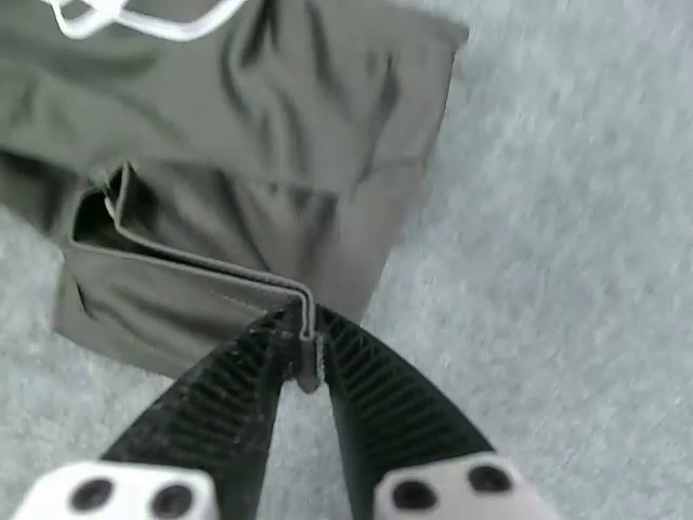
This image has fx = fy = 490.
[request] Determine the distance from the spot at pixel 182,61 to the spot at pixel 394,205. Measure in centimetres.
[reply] ~13.0 cm
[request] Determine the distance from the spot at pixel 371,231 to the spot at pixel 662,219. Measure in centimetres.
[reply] ~19.8 cm
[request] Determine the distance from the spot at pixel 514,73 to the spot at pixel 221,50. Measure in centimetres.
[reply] ~16.2 cm
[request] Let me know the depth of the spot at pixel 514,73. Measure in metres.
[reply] ~0.280 m
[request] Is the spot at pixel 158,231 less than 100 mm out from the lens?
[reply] No
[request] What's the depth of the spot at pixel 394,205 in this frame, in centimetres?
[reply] ~27.1 cm
